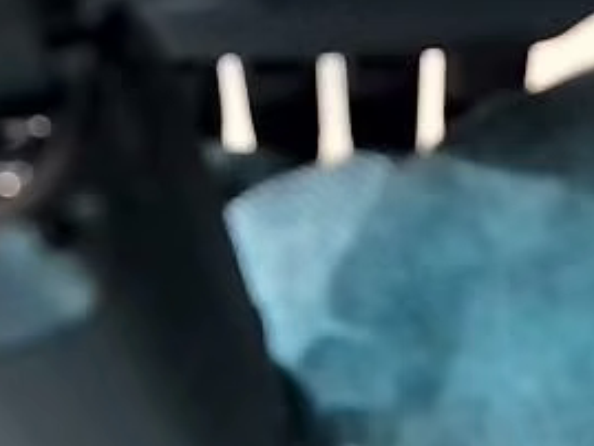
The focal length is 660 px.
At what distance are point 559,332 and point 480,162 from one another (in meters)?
0.024

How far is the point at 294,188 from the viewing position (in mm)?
99

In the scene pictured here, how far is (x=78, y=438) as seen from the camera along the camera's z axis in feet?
0.216

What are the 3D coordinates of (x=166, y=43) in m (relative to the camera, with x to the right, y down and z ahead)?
(-0.013, -0.018, 0.069)

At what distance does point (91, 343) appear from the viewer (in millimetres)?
60

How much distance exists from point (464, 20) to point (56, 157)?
0.137ft

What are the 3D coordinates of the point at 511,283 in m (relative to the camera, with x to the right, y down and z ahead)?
(0.027, 0.008, 0.083)

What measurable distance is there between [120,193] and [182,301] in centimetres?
1.2

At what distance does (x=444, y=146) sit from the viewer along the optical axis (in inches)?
3.68

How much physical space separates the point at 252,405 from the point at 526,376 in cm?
3.4

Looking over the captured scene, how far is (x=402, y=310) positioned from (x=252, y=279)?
0.068 feet

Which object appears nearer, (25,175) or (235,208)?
(25,175)

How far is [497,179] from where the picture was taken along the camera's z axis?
8.6 centimetres

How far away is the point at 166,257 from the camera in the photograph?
62 millimetres

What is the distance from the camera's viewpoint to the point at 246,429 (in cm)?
7.4

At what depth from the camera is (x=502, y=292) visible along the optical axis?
83 millimetres

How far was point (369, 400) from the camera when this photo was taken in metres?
0.087

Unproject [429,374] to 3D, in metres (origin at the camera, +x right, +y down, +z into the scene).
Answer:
(0.017, 0.019, 0.085)

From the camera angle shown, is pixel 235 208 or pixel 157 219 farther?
pixel 235 208

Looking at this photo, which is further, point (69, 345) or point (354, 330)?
point (354, 330)

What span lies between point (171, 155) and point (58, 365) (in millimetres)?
20
